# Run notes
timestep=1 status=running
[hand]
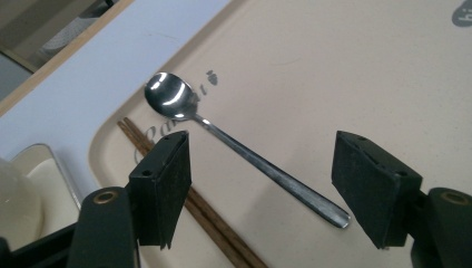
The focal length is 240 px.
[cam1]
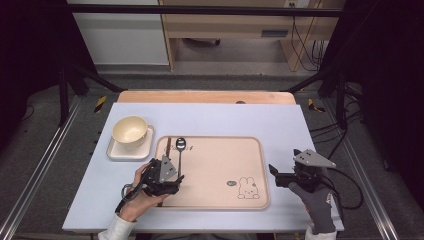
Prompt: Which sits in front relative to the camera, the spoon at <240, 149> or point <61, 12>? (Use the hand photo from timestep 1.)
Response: The spoon at <240, 149>.

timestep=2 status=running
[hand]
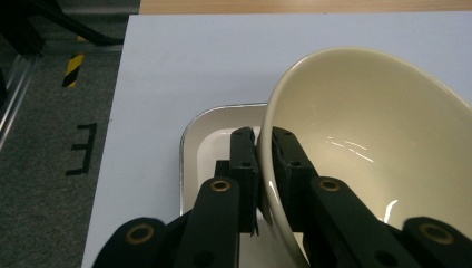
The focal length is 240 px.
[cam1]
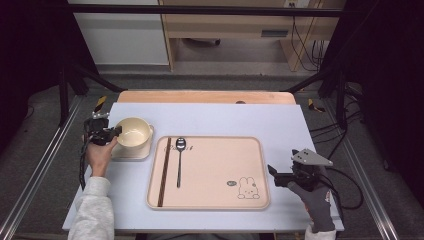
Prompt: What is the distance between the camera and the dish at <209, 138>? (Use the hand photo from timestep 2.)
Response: Roughly 170 millimetres.

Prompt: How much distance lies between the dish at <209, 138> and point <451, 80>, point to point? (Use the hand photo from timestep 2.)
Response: Roughly 225 millimetres.

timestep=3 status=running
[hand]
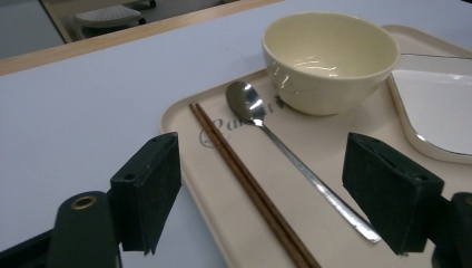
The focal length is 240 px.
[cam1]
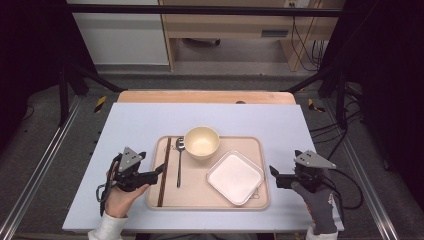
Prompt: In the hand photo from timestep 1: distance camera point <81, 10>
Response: Roughly 1174 millimetres.

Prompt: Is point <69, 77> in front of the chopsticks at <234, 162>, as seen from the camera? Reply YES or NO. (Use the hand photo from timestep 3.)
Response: NO.

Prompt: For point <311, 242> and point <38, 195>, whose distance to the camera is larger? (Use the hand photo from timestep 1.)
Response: Point <38, 195>.

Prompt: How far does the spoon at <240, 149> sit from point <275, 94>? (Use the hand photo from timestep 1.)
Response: Roughly 51 millimetres.

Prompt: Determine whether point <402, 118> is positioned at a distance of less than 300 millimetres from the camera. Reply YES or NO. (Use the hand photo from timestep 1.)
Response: YES.

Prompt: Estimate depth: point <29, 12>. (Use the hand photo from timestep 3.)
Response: Roughly 1026 millimetres.

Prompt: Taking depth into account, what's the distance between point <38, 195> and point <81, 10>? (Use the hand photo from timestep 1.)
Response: Roughly 1324 millimetres.

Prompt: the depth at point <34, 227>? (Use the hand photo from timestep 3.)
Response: Roughly 177 millimetres.

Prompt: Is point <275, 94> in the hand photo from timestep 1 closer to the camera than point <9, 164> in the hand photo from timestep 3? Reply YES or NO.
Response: YES.

